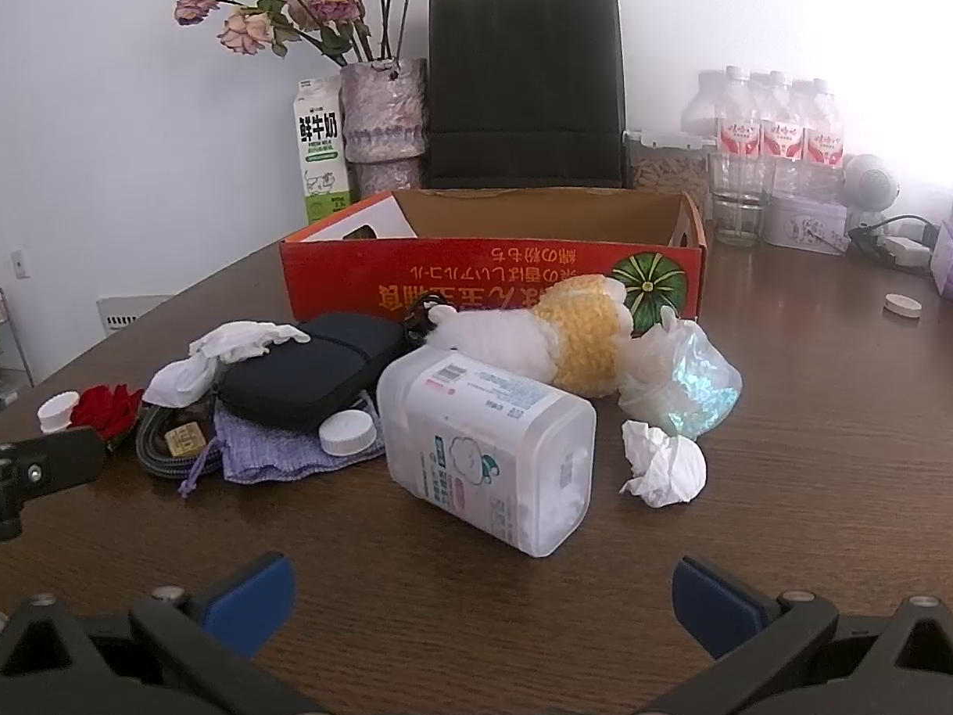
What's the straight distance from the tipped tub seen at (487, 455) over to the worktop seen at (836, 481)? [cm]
The distance from the tipped tub to the worktop is 18.4cm.

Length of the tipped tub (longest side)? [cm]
The estimated length of the tipped tub is 9.4cm.

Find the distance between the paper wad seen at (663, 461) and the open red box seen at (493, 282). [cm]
From the paper wad to the open red box it is 20.4cm.

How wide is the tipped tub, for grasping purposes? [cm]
The real width of the tipped tub is roughly 6.5cm.

